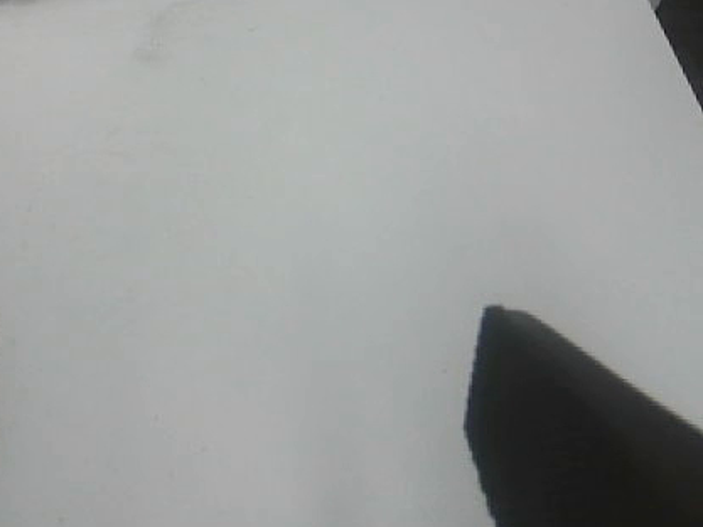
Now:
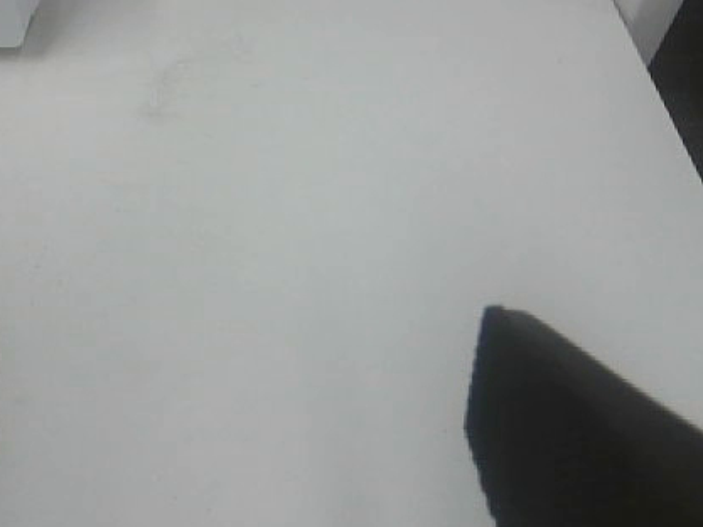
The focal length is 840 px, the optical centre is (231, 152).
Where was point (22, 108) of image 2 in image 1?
[13, 51]
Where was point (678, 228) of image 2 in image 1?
[684, 172]
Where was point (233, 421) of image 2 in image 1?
[230, 365]
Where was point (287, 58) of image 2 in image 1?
[285, 1]
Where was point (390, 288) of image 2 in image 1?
[390, 233]
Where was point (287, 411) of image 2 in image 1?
[285, 355]
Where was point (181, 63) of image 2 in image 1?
[176, 6]
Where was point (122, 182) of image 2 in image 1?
[116, 126]
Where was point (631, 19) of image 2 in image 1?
out of view
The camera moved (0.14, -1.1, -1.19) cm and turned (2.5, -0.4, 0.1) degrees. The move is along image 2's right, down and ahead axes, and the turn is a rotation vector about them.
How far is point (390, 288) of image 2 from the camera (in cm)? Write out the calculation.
Same point in image 1: (390, 233)
Lens distortion: small
Without the rotation = (390, 233) rotated by (-2.5, 0.4, -0.1) degrees = (397, 270)
Shift in y = 270 − 288 = -18 px
Pixels from centre = 270 − 152 = 118 px
Depth = (focal length × move down − pixels from centre × move ahead) / shift = (840 × (-1.1) − 118 × (-1.19)) / (-18) = (-924 − (-140.42)) / (-18) = -783.58 / (-18) = 43.5 cm
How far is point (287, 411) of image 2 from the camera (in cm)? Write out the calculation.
Same point in image 1: (285, 355)
Lens distortion: small
Without the rotation = (285, 355) rotated by (-2.5, 0.4, -0.1) degrees = (292, 394)
Shift in y = 394 − 411 = -17 px
Pixels from centre = 394 − 152 = 242 px
Depth = (focal length × move down − pixels from centre × move ahead) / shift = (840 × (-1.1) − 242 × (-1.19)) / (-17) = (-924 − (-287.98)) / (-17) = -636.02 / (-17) = 37.4 cm
